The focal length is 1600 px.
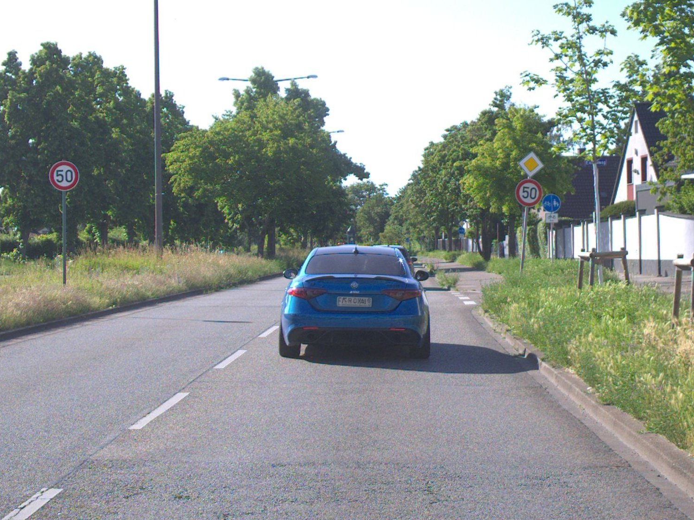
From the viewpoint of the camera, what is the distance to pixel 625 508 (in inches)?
366

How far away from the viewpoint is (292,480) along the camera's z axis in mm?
10182

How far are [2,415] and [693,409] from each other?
5.94 metres

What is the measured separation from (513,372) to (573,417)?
14.9ft

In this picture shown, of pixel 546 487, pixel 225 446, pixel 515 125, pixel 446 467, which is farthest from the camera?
pixel 515 125

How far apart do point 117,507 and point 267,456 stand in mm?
2095

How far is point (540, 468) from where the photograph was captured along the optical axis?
425 inches

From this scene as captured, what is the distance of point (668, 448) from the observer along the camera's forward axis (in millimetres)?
11110

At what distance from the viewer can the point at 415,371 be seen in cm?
1857

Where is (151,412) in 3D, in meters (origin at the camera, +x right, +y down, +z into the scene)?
(-1.69, 1.31, 13.86)

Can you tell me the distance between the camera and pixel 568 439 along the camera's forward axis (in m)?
12.4

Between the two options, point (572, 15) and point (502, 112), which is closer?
point (572, 15)

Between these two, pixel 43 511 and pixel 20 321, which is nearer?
pixel 43 511

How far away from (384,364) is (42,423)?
691cm

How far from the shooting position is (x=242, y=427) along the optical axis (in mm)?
12759

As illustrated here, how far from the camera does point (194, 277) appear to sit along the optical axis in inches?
1727

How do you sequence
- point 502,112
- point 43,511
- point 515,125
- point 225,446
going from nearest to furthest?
point 43,511
point 225,446
point 515,125
point 502,112

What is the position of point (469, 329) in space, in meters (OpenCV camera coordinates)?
(2.05, 1.15, 26.63)

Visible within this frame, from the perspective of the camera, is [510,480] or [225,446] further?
[225,446]

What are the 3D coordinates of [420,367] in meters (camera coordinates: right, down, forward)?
(0.88, 1.28, 19.13)

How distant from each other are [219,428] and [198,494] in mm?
3101

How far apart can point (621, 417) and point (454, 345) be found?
10.0 meters

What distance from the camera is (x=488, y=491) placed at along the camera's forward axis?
9892 millimetres
